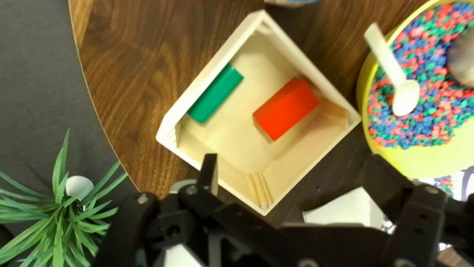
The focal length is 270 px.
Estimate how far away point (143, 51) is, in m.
0.258
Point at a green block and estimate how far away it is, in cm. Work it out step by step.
Location: (215, 93)
Edges: (194, 119), (236, 70)
Apparent span = √((236 − 194)² + (119 − 70)²) = 65 px
Real span ≈ 6.1 cm
Depth = focal length × real span ÷ apparent span = 270 × 6.1 ÷ 65 = 25.3 cm
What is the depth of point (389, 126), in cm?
29.6
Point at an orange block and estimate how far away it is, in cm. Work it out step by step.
Location: (286, 108)
Edges: (262, 130), (310, 87)
Apparent span = √((310 − 262)² + (130 − 87)²) = 64 px
Real span ≈ 6.3 cm
Depth = focal length × real span ÷ apparent span = 270 × 6.3 ÷ 64 = 26.6 cm
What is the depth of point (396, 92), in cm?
26.1
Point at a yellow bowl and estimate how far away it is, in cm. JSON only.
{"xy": [419, 159], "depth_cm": 29.6}
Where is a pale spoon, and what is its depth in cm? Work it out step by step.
Location: (406, 96)
Edges: (378, 26), (411, 111)
Apparent span = √((411 − 378)² + (111 − 26)²) = 91 px
Real span ≈ 9.7 cm
Depth = focal length × real span ÷ apparent span = 270 × 9.7 ÷ 91 = 28.8 cm
